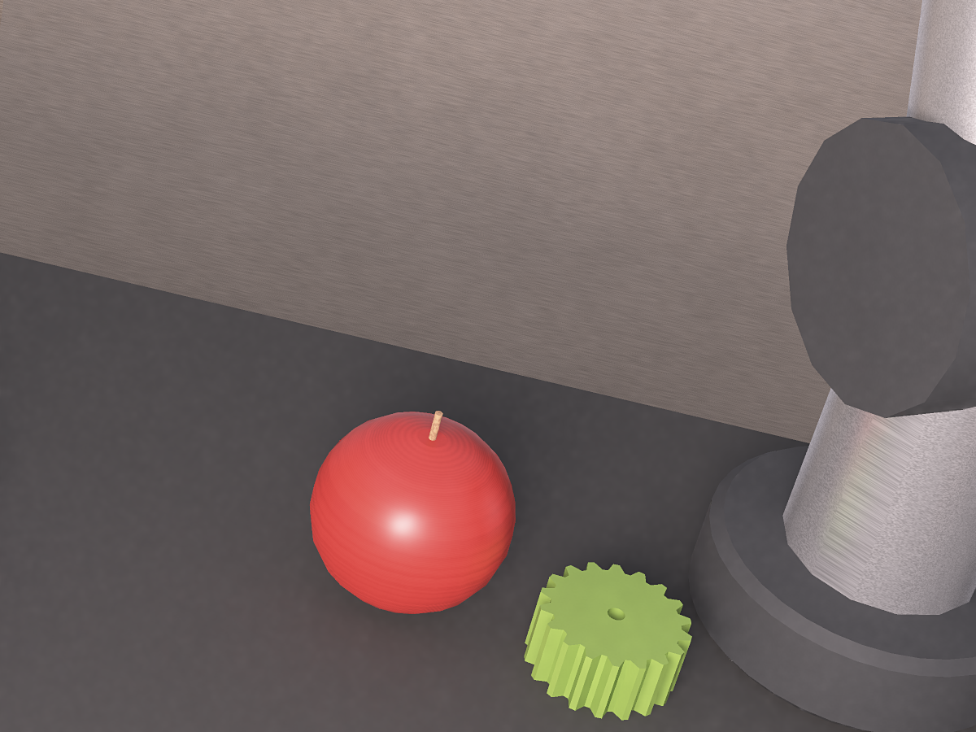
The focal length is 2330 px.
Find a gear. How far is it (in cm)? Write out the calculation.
Position in the image: (607, 640)
Edge pixels: (533, 616), (680, 665)
Size in the image = √((680 − 533)² + (665 − 616)²) = 155 px
Physical size ≈ 5.0 cm
Distance from the camera = focal length × physical size ÷ size in the image = 2330 × 5.0 ÷ 155 = 75.2 cm
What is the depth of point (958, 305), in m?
0.681
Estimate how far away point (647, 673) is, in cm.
75.1
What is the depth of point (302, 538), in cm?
79.4
